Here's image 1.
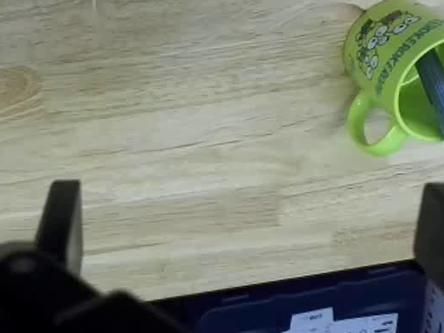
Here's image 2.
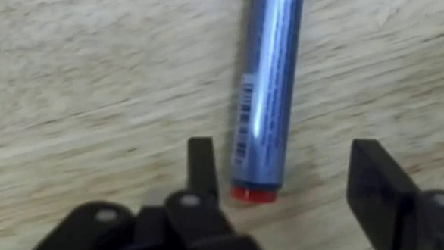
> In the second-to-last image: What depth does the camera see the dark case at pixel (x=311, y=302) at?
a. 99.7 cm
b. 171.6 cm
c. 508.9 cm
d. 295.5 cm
a
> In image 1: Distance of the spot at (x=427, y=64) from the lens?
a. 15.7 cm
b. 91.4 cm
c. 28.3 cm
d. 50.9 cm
d
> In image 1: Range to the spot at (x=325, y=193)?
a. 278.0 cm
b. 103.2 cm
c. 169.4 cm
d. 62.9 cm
d
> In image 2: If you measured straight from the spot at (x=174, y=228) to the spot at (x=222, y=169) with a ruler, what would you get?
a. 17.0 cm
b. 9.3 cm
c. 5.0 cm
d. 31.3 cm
b
